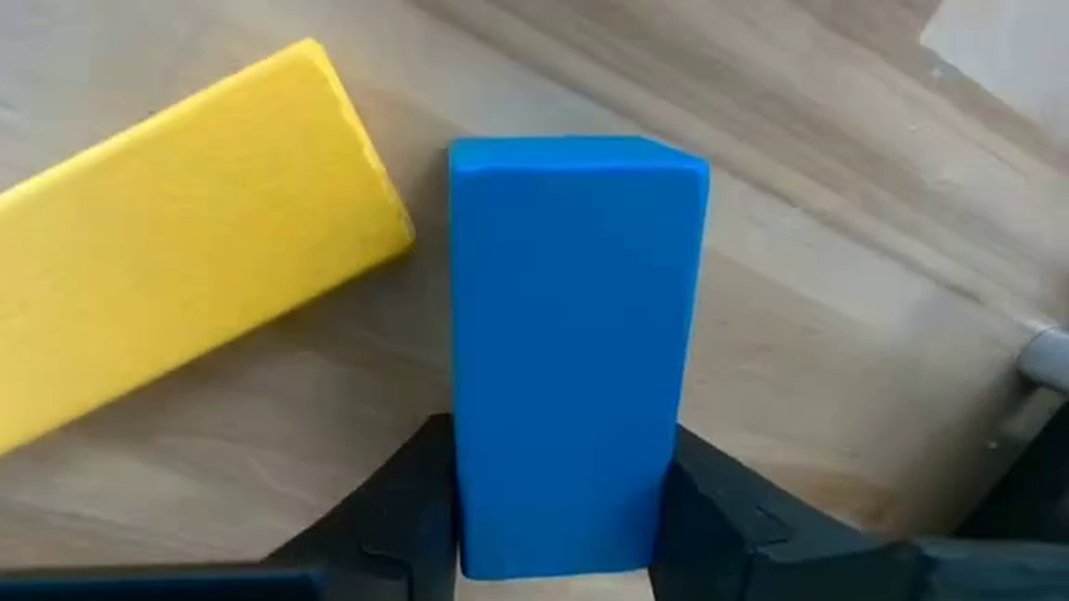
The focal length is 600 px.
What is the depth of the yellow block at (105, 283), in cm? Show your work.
Real size ≈ 2.9 cm
Opposite edges: (48, 171), (153, 377)
Size in the image = √((153 - 48)² + (377 - 171)²) = 231 px
Depth = focal length × real size / size in the image = 600 × 2.9 / 231 = 7.5 cm
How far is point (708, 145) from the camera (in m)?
0.100
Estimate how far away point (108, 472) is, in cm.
10.4
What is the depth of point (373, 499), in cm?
7.3
